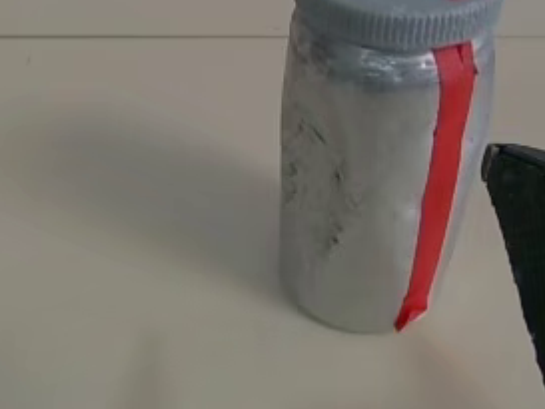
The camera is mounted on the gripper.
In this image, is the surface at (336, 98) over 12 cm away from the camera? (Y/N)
Y
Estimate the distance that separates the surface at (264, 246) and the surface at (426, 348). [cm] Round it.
6
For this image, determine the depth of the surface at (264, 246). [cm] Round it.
26
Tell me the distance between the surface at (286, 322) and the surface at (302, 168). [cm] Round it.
5
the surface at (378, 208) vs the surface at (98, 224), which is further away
surface at (98, 224)
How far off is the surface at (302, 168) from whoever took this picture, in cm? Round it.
21
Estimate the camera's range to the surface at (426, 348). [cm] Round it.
24
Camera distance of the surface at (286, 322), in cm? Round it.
24
